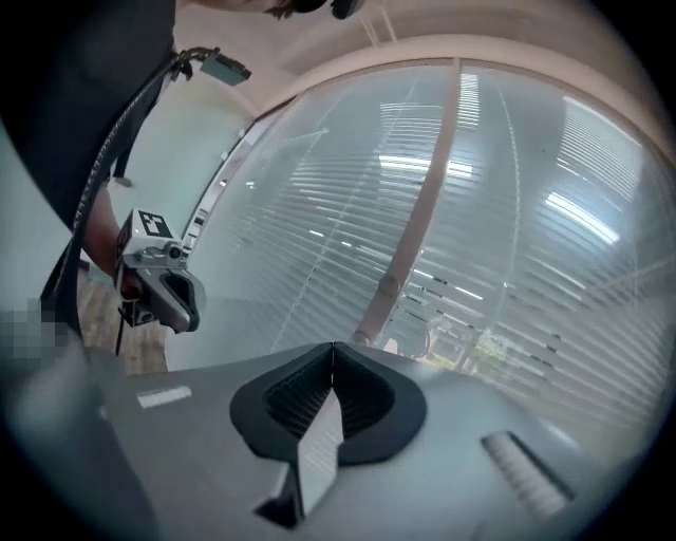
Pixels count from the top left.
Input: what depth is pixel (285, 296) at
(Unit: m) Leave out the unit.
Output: 0.386
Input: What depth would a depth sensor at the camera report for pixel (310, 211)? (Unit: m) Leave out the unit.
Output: 0.439
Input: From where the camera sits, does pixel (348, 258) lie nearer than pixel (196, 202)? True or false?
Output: true
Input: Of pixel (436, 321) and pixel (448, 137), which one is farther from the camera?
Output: pixel (448, 137)
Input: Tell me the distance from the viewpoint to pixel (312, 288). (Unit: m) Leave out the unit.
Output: 0.355
